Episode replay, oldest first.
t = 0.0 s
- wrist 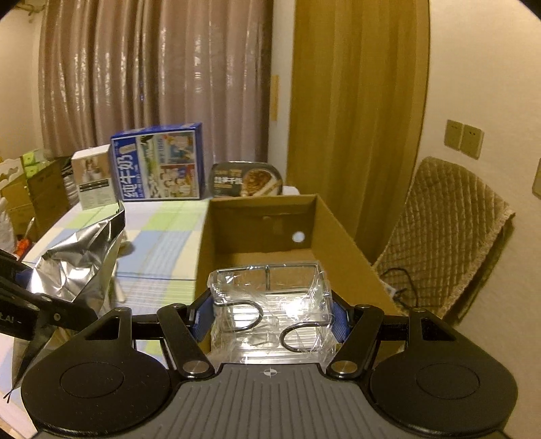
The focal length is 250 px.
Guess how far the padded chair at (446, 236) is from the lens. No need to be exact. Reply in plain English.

The padded chair at (446, 236) sits 61 centimetres from the camera.

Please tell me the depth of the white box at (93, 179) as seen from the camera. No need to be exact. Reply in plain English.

The white box at (93, 179) appears at a camera distance of 65 centimetres.

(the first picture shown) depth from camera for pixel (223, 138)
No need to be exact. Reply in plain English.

Seen from the camera, pixel (223, 138) lies at a depth of 153 centimetres.

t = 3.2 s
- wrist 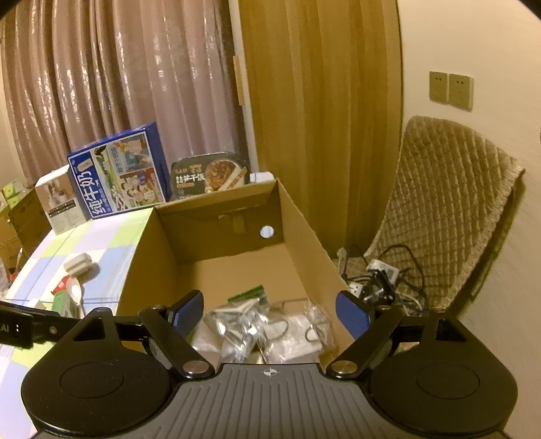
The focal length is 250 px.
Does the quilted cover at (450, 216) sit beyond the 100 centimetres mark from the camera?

No.

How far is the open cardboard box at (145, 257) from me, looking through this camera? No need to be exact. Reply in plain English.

From where the picture was taken, the open cardboard box at (145, 257) is about 31 centimetres away.

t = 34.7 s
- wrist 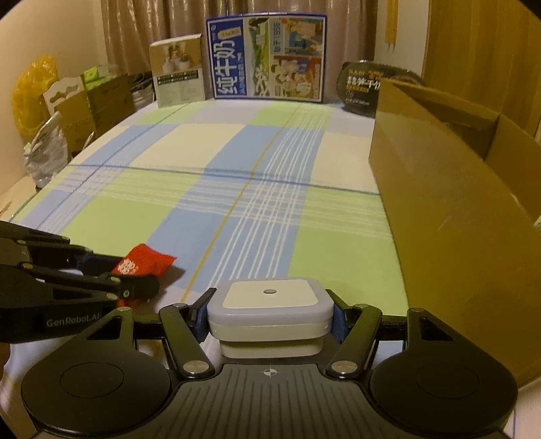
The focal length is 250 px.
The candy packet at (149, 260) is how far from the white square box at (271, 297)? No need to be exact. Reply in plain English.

As the crow flies, the white square box at (271, 297) to the candy packet at (149, 260) is 13 centimetres.

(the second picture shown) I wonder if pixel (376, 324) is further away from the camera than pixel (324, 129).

No.

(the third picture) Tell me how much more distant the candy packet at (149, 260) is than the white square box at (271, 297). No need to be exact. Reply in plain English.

The candy packet at (149, 260) is farther from the camera than the white square box at (271, 297) by 8 centimetres.

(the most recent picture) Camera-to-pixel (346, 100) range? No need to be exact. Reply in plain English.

The range from the camera to pixel (346, 100) is 49 centimetres.

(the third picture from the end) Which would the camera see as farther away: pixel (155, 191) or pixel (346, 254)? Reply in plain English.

Between pixel (346, 254) and pixel (155, 191), the one that lies farther from the camera is pixel (155, 191).

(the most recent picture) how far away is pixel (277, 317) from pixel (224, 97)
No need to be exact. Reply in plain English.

Pixel (224, 97) and pixel (277, 317) sit about 62 centimetres from each other.

